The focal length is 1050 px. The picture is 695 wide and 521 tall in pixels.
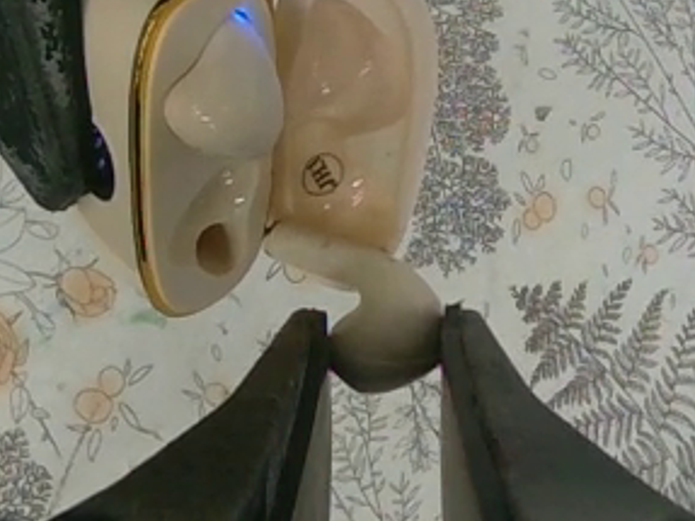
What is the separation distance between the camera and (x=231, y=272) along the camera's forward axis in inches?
6.00

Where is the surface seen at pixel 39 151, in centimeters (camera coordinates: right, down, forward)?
(-3.9, -1.4, 13.5)

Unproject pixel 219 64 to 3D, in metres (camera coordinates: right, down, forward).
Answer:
(-0.015, -0.023, 0.124)

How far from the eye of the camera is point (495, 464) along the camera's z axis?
0.090 m

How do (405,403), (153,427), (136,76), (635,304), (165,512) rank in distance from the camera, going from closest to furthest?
(165,512)
(136,76)
(153,427)
(405,403)
(635,304)

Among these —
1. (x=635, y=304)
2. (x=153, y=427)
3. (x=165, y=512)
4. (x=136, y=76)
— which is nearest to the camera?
(x=165, y=512)

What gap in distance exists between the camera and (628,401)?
1.396 ft

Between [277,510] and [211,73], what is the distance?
0.199 ft

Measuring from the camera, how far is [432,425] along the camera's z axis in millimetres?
401

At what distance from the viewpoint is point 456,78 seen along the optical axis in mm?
400

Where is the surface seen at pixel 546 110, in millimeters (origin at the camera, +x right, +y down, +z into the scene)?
(79, -60, 412)

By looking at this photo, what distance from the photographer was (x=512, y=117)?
407 mm

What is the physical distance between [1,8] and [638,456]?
0.362m

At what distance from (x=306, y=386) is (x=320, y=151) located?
0.131 feet

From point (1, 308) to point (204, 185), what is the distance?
23.8cm

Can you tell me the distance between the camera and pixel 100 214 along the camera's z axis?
145 millimetres

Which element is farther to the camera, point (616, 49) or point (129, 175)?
point (616, 49)

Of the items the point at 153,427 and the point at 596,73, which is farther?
the point at 596,73

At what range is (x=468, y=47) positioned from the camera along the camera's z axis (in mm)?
401

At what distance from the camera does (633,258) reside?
1.394 feet

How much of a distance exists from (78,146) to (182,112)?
0.018 meters

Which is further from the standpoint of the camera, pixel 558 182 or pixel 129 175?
pixel 558 182

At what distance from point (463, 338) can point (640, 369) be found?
12.46 inches
